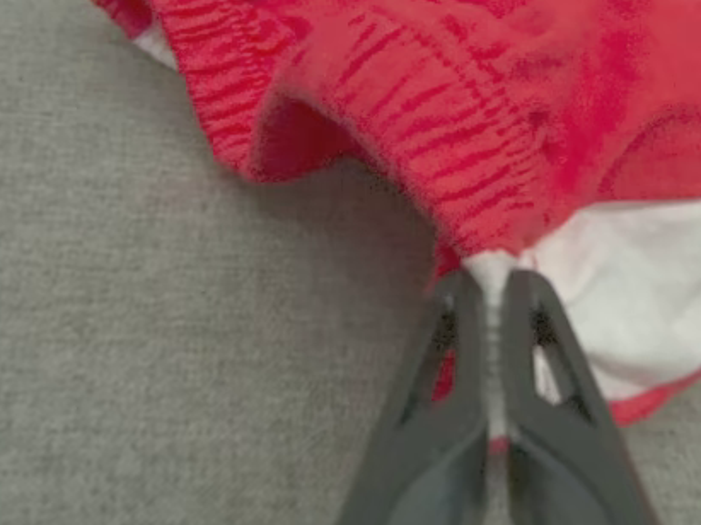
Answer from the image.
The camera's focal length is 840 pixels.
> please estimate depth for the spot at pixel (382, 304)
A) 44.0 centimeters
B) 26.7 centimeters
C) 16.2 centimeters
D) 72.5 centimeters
C)
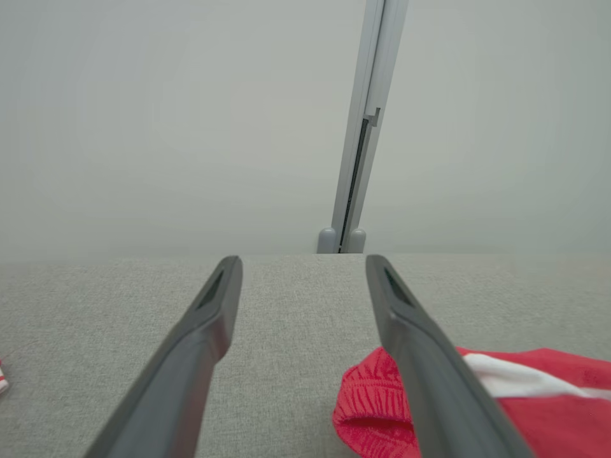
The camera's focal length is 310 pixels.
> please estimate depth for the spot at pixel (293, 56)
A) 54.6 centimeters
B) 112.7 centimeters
A)
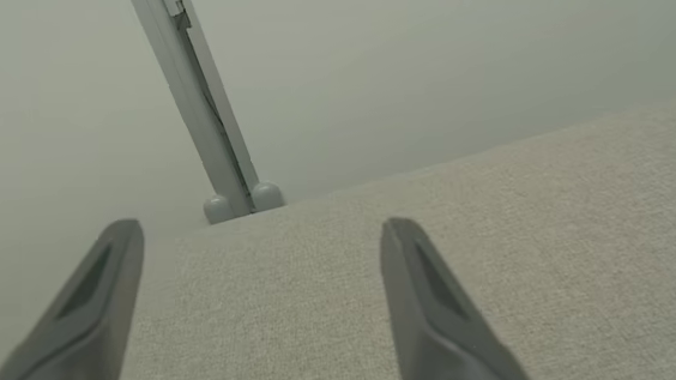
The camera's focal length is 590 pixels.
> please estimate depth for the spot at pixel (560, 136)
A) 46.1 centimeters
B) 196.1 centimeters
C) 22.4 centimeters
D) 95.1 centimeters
A)
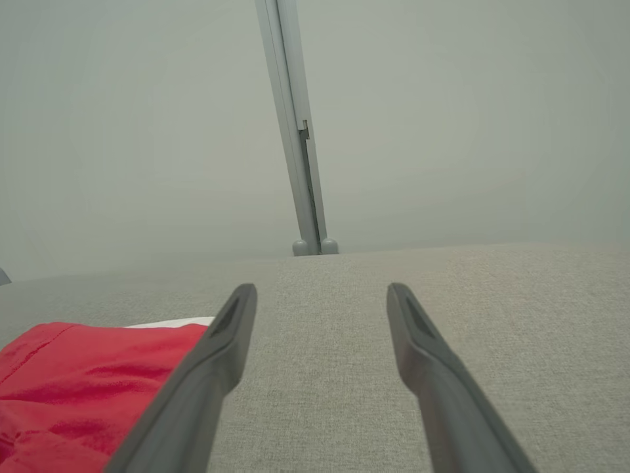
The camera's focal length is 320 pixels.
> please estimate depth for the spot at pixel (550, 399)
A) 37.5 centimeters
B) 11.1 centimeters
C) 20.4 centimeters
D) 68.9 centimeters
C)
